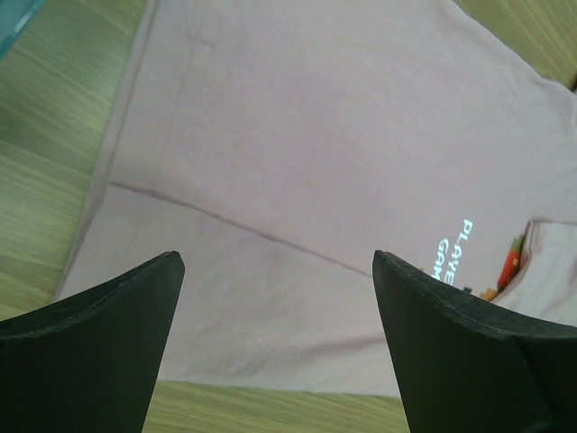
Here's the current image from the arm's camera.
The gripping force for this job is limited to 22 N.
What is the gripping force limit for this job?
22 N
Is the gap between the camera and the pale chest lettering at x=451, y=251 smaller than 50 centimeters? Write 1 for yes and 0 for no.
1
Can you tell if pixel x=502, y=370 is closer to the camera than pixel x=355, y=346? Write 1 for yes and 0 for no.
1
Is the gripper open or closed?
It is open.
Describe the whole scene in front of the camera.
A greyish-mauve piece of fabric, which looks like a garment, is spread over a wood-grained surface, with pale lettering and a bit of a colourful print near its right side. Part of the fabric is folded over at the right, and a teal object shows in the top left corner. Two dark gripper fingers reach in from the bottom of the view.
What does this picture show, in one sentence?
Two dark gripper fingers are held over a greyish-mauve garment with pale printed lettering, laid out on a wood-grained surface.
